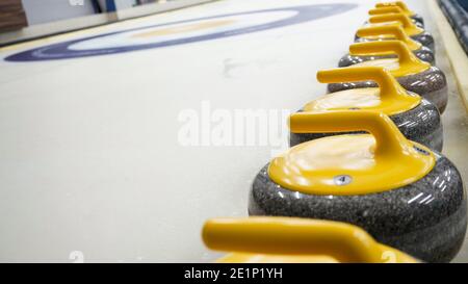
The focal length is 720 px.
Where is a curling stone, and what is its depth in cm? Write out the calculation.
Position in the image: (295, 242)
Opposite edges: (202, 234), (418, 261)
Size in pixels = sqrt((418 - 202)^2 + (261 - 234)^2) = 218 px
True size: about 20.5 cm
Distance = focal length * true size / size in pixels = 720 * 20.5 / 218 = 67.7 cm
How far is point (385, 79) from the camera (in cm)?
108.3
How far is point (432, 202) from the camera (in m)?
0.85
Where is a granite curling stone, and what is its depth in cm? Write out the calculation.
Position in the image: (367, 183)
Opposite edges: (271, 160), (465, 212)
Size in pixels = sqrt((465 - 271)^2 + (212 - 160)^2) = 201 px
True size: about 24.0 cm
Distance = focal length * true size / size in pixels = 720 * 24.0 / 201 = 86.0 cm
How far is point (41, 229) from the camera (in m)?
1.24
